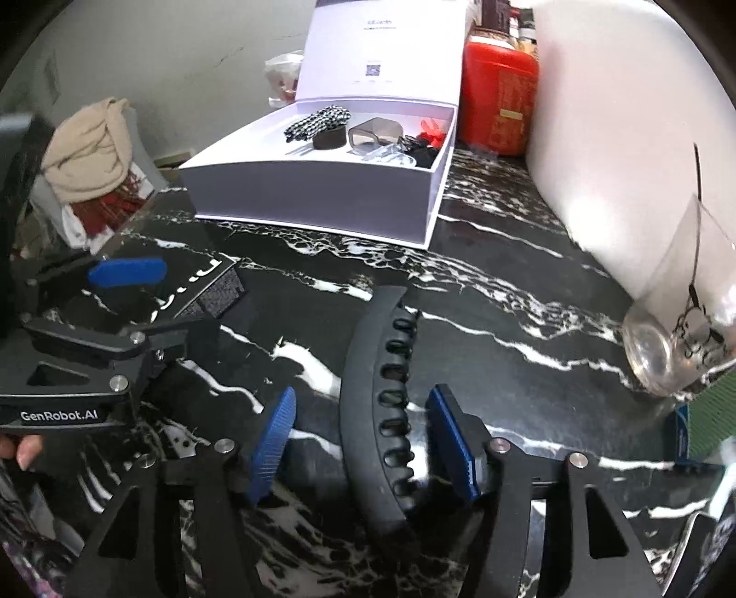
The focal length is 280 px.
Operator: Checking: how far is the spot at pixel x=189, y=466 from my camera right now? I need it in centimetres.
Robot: 6.3 centimetres
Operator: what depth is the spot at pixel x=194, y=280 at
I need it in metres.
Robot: 0.148 metres
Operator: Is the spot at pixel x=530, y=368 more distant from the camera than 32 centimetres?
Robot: no
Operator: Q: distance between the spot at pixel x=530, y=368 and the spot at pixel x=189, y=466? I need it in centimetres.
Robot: 15.8 centimetres
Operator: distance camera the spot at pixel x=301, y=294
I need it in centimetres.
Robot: 17.0 centimetres
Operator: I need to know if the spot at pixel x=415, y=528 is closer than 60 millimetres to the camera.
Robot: no
